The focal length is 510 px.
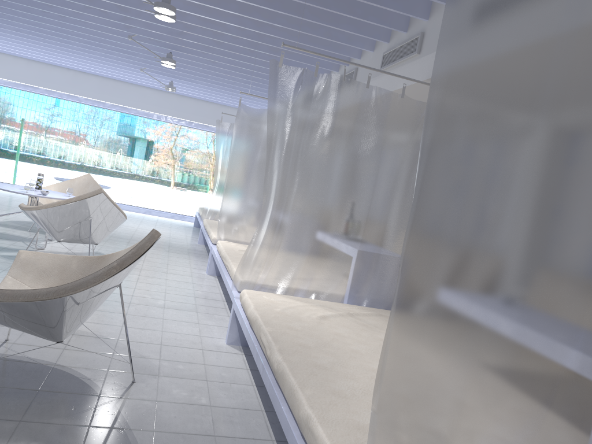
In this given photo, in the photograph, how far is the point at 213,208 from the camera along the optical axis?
25.1ft

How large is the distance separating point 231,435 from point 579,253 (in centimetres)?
156

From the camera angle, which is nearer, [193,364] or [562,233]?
[562,233]

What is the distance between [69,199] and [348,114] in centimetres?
251

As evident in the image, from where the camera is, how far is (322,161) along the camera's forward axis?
3.40m

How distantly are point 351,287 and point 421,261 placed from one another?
2335mm

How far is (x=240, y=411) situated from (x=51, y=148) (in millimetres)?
10527

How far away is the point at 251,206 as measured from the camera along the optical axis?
5.55 meters

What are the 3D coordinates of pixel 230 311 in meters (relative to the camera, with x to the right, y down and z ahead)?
(-0.54, 0.73, 4.18)

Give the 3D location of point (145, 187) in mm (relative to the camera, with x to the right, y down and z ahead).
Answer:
(-3457, -793, 11815)

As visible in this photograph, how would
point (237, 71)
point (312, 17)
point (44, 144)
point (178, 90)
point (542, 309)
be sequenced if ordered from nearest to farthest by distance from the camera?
point (542, 309), point (312, 17), point (237, 71), point (178, 90), point (44, 144)

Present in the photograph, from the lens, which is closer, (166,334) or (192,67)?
(166,334)

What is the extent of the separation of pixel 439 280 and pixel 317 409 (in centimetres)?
67

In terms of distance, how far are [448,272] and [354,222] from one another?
2.26 metres

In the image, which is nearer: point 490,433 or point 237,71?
point 490,433

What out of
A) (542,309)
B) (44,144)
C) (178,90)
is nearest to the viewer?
(542,309)

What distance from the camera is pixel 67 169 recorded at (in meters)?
11.4

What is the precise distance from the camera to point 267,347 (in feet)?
7.43

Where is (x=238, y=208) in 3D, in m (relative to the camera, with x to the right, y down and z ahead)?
(-0.62, -0.14, 5.55)

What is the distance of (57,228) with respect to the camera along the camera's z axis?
446 cm

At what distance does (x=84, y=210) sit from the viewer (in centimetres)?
443

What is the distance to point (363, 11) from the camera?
12.9ft

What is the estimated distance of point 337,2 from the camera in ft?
12.7
